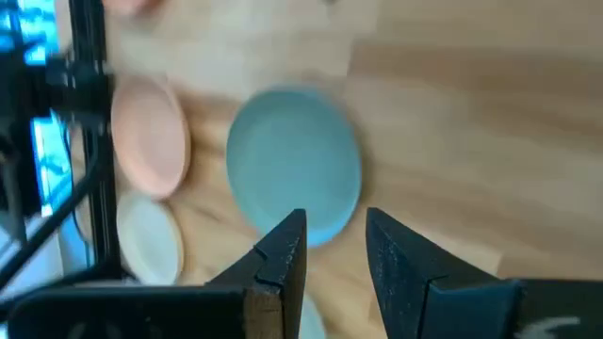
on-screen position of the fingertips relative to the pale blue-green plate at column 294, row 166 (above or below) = Below.
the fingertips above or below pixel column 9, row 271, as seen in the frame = Above.
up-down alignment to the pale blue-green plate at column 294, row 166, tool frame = 6.9cm down.
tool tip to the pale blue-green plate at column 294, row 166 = 26.1cm.
